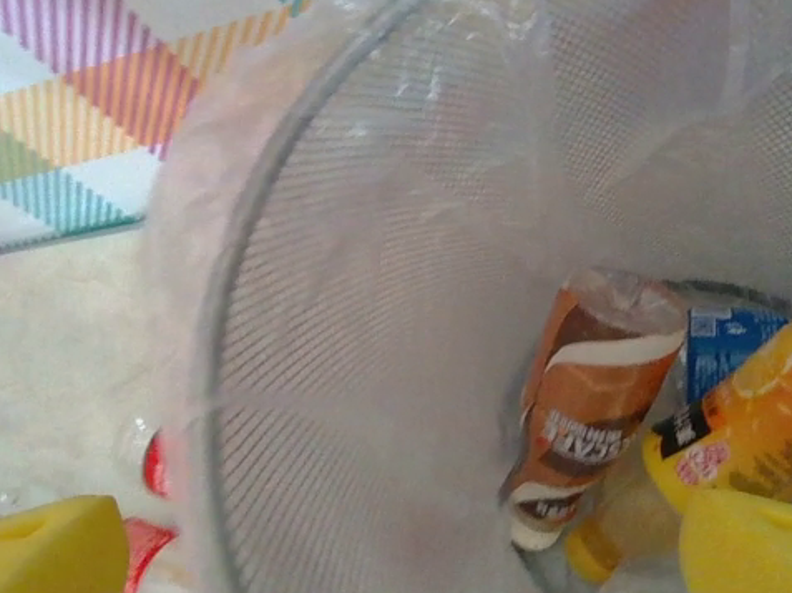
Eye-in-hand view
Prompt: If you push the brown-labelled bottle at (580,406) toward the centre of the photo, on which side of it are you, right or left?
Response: Right.

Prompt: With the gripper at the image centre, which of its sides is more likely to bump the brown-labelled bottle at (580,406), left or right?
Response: Right.

